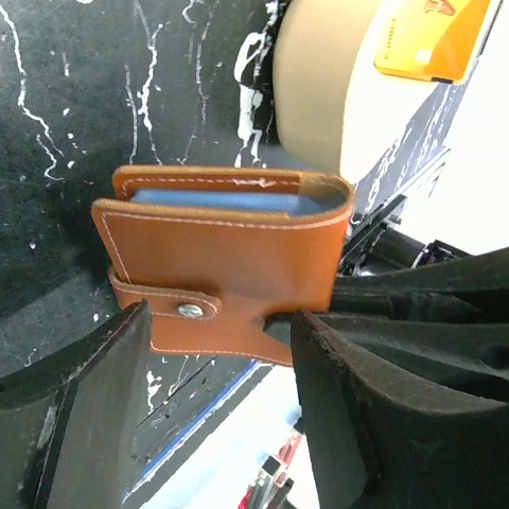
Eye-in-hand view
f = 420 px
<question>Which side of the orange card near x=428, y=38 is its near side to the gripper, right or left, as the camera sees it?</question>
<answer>left</answer>
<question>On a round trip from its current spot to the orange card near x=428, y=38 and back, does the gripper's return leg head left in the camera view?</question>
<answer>yes</answer>
